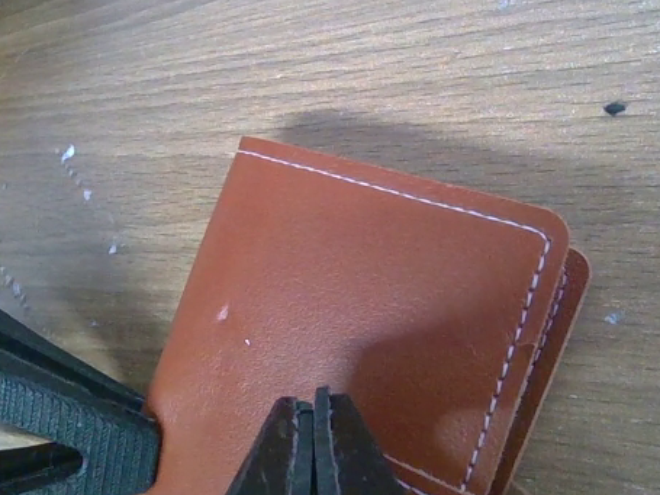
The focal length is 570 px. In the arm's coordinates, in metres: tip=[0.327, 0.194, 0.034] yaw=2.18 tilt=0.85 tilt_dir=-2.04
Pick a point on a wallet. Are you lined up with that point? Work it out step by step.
Wallet: pixel (417, 296)
Going straight down, the gripper lands at: (369, 422)
Gap right in the picture ~ 0.018 m
Gap up in the picture ~ 0.022 m
Picture right, in the arm's axes = (cos(yaw), sin(yaw)) = (cos(2.18), sin(2.18)) = (-0.572, 0.820)
Picture up, in the arm's axes = (-sin(yaw), cos(yaw)) = (-0.820, -0.572)
Move = gap right * picture right + gap up * picture up = 0.018 * (-0.572, 0.820) + 0.022 * (-0.820, -0.572) = (-0.028, 0.002) m
Target = tip + move = (0.327, 0.194) + (-0.028, 0.002) = (0.299, 0.196) m
Distance to move = sqrt((-0.028)**2 + 0.002**2) = 0.028 m
Lined up (within 0.02 m)? 0.028 >= 0.02, so no
